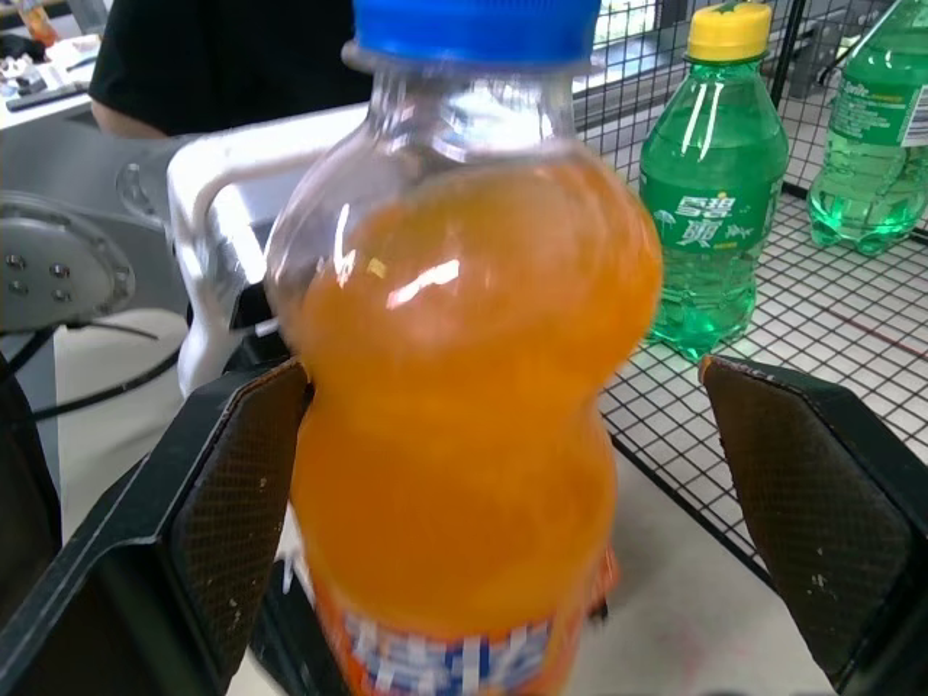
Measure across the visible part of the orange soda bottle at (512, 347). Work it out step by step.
Physical span ≈ 5.5 cm
Edges: (293, 347), (634, 347)
Span in pixels = 634 - 293 = 341 px
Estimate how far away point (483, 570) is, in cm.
9.9
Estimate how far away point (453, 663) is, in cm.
10.6
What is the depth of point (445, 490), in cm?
9.1
